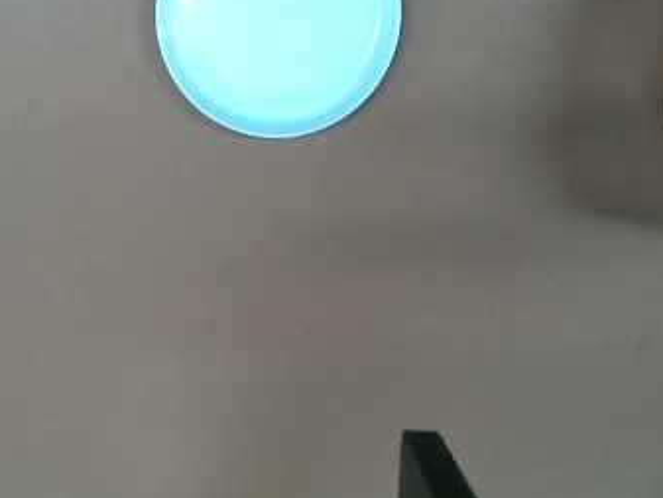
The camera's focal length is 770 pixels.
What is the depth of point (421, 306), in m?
0.642
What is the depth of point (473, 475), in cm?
67.3
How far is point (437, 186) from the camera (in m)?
0.620
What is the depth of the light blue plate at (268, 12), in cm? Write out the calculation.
Physical span ≈ 18.6 cm
Opposite edges: (156, 12), (400, 12)
Apparent span = 400 − 156 = 244 px
Distance = focal length × physical span / apparent span = 770 × 18.6 / 244 = 58.7 cm
